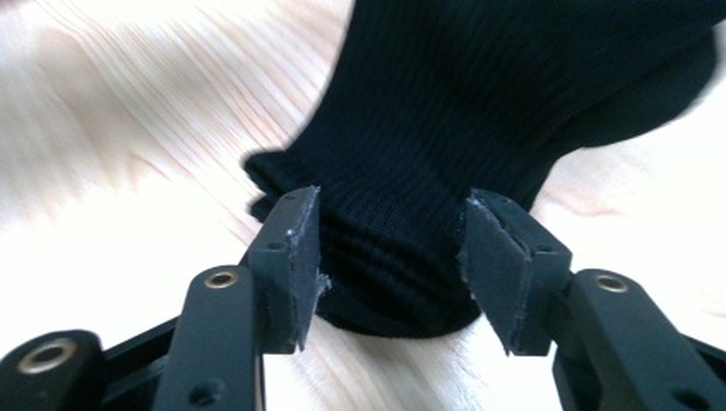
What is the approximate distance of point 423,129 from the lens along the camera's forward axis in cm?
12.3

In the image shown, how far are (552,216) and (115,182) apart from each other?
0.574 ft

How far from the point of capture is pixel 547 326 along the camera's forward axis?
0.067m

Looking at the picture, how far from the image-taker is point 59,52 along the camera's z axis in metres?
0.200

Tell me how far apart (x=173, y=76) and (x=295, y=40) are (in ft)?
0.213

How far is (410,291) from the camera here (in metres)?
0.103

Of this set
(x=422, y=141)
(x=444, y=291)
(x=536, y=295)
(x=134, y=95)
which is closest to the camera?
(x=536, y=295)

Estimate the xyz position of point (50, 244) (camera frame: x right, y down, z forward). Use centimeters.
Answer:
(-11.7, 1.5, 13.9)

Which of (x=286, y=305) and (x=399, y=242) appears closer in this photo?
(x=286, y=305)

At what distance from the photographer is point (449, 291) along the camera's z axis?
4.06 inches

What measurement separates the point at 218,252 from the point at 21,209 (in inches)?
3.38

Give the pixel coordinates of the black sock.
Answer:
(480, 110)

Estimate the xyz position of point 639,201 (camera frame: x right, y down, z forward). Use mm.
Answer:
(106, -2, 141)

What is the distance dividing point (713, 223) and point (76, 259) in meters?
0.234

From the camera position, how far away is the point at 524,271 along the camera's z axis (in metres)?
0.065

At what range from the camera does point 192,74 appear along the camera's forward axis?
7.37 inches

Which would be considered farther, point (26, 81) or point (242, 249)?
point (26, 81)

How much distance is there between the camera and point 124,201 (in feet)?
0.488
